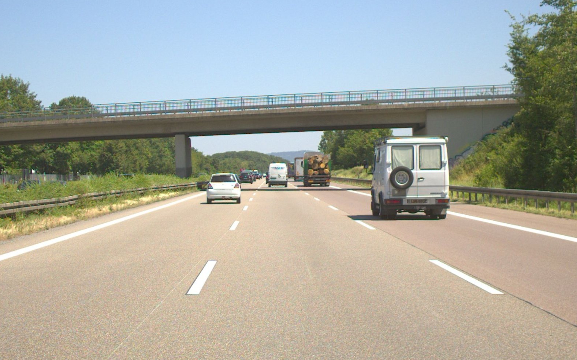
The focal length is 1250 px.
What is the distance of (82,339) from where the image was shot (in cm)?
1139

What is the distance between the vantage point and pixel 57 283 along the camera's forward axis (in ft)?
56.7

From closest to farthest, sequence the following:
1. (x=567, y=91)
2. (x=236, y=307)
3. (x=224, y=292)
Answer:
(x=236, y=307) < (x=224, y=292) < (x=567, y=91)

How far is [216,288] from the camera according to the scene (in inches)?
652

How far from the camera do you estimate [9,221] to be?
3223cm

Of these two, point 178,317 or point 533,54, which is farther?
point 533,54

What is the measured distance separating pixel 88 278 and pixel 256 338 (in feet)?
23.1

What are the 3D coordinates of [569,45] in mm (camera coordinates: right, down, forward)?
(13115, -6246, 58879)

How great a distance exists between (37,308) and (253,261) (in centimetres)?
773

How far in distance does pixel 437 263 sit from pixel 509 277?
306cm

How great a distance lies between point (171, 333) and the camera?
1184 cm

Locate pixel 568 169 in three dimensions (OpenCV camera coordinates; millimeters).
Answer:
(12964, -483, 58412)

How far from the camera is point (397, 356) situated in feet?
34.0

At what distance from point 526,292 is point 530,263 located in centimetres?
468

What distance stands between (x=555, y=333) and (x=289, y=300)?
399 cm

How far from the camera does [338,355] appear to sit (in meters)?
10.5

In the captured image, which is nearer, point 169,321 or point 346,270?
point 169,321

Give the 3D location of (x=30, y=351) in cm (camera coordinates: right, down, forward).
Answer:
(-219, 145, 1061)

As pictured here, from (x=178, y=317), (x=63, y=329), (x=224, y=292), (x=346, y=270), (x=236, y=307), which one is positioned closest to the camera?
(x=63, y=329)

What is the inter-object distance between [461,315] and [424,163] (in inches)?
1009

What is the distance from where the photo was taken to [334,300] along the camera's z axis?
586 inches

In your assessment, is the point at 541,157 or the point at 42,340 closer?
the point at 42,340

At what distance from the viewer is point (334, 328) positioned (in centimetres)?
1225
